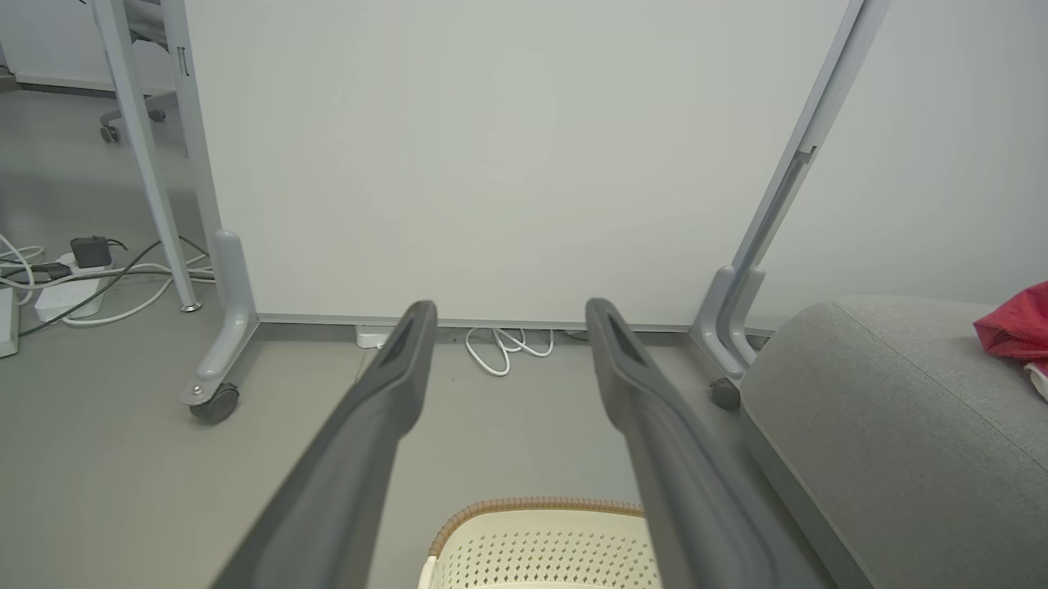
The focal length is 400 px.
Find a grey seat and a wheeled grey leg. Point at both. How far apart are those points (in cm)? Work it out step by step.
Grey seat: pixel (896, 420), depth: about 43.4 cm
Wheeled grey leg: pixel (205, 385), depth: about 59.3 cm
Offset in the image plane: about 90.8 cm
Depth offset = 59.3 - 43.4 = 15.9 cm
Total distance = sqrt(offset in the image plane^2 + depth offset^2) = sqrt(90.8^2 + 15.9^2) = 92.2 cm
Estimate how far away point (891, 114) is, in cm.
71.2
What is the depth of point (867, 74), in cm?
67.1
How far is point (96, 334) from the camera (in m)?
0.722
